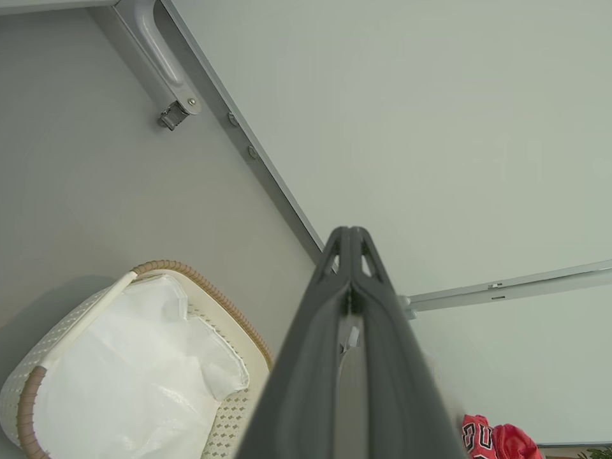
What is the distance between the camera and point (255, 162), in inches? The depth is 36.4 in.
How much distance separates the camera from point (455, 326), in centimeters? Depth: 98.4 cm.
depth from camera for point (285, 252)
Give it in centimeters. Approximately 91.6 cm.
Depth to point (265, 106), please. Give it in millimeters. Estimated at 761 mm.
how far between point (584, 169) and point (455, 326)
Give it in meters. About 0.608 m, straight-line.
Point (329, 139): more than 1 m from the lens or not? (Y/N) N
